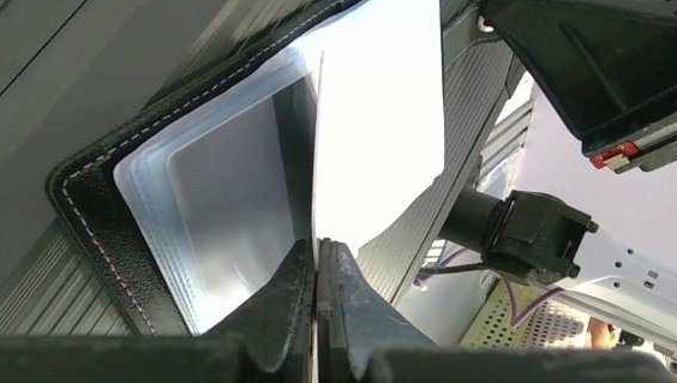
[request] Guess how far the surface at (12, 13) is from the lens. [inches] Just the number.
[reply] 6.0
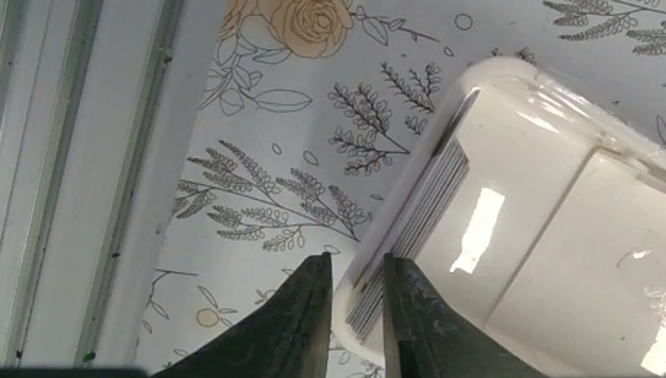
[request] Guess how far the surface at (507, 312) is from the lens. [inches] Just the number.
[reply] 9.7
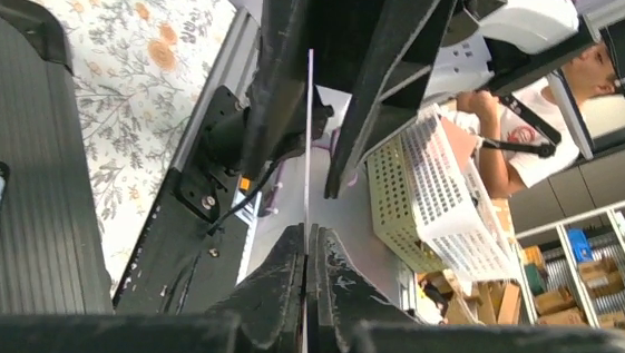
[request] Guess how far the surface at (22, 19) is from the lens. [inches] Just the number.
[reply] 11.1
